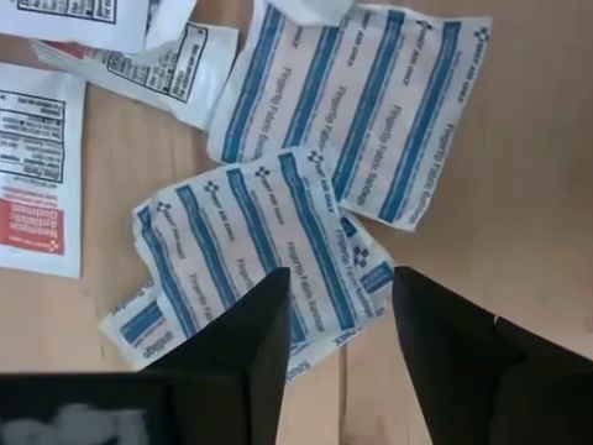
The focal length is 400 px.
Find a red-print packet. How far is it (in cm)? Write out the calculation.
Location: (29, 174)
Edges: (24, 270), (29, 67)
Size in the image = sqrt((29 - 24)**2 + (270 - 67)**2) = 203 px
Physical size ~ 6.1 cm
Distance = focal length * physical size / size in the image = 400 * 6.1 / 203 = 12.0 cm
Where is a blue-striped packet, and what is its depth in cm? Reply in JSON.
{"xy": [267, 249], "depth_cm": 11.9}
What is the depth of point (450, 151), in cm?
11.2
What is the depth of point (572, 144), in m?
0.110
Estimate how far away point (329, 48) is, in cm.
10.6
